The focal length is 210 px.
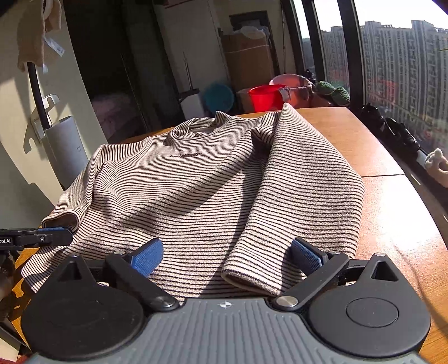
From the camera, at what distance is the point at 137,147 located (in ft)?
1.31

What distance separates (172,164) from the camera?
31.3 centimetres

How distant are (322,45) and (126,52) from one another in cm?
167.2

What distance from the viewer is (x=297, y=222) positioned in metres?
0.16

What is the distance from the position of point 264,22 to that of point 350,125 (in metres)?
2.40

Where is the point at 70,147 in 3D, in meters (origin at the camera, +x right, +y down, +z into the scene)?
(-0.471, -0.133, 0.498)

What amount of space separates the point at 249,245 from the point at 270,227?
0.02 metres

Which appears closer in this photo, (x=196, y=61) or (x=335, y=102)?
(x=335, y=102)

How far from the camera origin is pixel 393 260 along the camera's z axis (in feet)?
0.40

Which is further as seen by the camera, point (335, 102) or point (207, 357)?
point (335, 102)

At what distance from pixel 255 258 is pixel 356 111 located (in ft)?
4.31

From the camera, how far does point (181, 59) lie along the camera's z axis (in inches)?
82.91

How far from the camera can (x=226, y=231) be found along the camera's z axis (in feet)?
0.61

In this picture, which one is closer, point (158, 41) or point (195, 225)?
point (195, 225)

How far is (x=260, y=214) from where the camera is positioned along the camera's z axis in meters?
0.17

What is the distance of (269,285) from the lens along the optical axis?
122 mm

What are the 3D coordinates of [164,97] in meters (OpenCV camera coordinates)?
(-0.748, -1.165, 2.324)

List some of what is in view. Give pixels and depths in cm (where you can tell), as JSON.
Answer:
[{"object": "cardboard box", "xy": [246, 58], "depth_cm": 186.8}, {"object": "white cylinder", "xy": [67, 148], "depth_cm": 49.0}, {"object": "sill", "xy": [421, 158]}]
